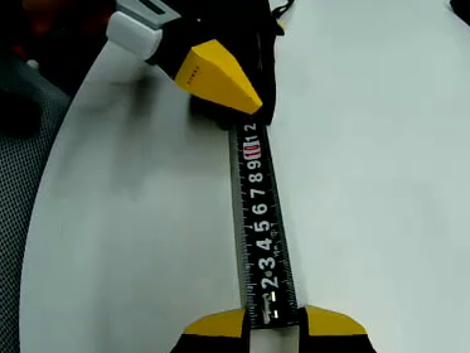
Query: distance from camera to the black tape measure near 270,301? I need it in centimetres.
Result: Depth: 10.9 cm.
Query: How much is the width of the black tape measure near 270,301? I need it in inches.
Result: Maybe 0.9 in.
